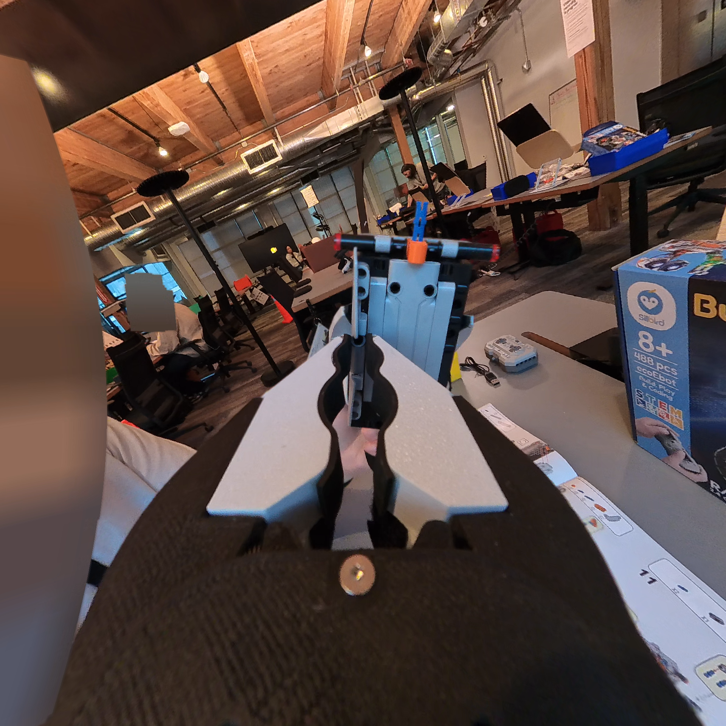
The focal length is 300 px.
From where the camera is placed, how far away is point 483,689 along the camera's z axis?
0.129 feet

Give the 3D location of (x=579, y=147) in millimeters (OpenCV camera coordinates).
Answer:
(1365, -1360, 1923)

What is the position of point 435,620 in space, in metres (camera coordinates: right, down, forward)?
(0.011, 0.038, 0.045)

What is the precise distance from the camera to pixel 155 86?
3.713 meters

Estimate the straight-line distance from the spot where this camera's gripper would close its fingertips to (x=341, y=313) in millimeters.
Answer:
23

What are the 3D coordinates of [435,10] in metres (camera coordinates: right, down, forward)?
(1.104, -5.355, 4.621)

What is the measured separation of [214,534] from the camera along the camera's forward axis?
0.060 metres

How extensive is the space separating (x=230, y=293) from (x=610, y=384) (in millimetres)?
2806

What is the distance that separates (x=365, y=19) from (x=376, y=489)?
668.8 cm

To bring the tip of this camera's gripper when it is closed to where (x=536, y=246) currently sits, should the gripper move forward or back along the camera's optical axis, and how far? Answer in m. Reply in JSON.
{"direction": "forward", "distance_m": 2.627}

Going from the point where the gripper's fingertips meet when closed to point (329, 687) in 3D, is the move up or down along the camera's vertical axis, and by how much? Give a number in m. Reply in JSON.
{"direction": "down", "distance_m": 0.055}

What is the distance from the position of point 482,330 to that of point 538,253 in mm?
2580

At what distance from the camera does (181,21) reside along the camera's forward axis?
79.61 inches

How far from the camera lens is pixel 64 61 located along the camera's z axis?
199.6 centimetres

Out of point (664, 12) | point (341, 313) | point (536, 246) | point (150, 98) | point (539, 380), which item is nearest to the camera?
point (341, 313)

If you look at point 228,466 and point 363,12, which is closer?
point 228,466

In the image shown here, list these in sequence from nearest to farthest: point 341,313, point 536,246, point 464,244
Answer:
point 464,244 → point 341,313 → point 536,246

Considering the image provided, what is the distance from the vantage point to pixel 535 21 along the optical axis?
15.494ft

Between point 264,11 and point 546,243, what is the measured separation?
2791 mm

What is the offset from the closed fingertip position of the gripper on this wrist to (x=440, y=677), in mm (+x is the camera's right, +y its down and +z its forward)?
(12, 55, -113)

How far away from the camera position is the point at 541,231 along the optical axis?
10.152 ft

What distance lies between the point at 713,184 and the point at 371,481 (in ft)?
14.638

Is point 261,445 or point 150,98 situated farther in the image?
point 150,98

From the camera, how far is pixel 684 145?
5.643ft

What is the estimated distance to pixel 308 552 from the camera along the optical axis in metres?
0.054

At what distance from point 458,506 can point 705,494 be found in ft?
1.305

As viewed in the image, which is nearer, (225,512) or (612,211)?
(225,512)
